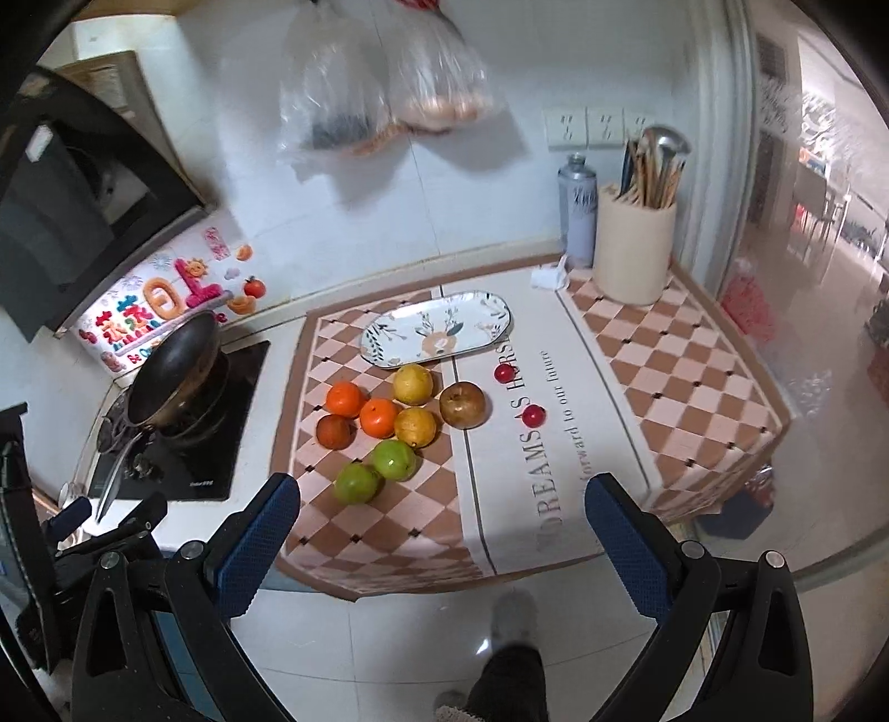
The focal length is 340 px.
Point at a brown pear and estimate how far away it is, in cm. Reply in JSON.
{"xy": [463, 404], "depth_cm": 45.8}
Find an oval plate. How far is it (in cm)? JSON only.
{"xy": [478, 317], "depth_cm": 62.8}
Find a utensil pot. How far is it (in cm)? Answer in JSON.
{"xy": [634, 250], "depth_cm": 49.3}
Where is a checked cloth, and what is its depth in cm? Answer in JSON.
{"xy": [684, 367], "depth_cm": 46.6}
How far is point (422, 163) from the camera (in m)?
0.562
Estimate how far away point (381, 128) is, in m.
0.456
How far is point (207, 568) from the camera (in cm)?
6.1
